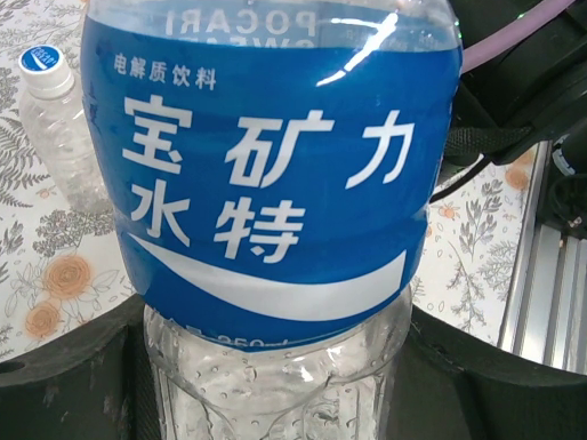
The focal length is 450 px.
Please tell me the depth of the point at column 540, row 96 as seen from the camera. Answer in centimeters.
19.4
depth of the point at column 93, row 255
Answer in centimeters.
39.8
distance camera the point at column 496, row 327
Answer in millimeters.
430
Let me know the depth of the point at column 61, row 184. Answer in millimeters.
376
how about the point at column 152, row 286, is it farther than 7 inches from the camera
nope
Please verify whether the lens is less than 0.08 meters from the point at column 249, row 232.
yep
